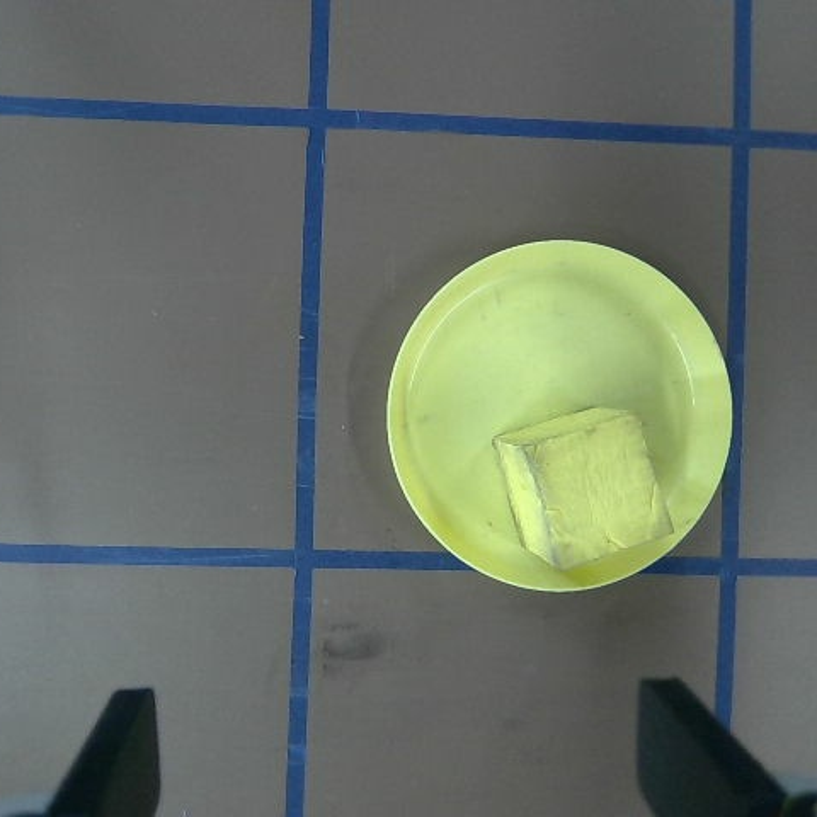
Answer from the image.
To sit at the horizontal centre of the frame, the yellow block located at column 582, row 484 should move left.
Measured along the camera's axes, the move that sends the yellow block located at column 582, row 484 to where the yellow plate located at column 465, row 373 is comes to 1.8in to the left, 2.1in up and 2.2in forward.
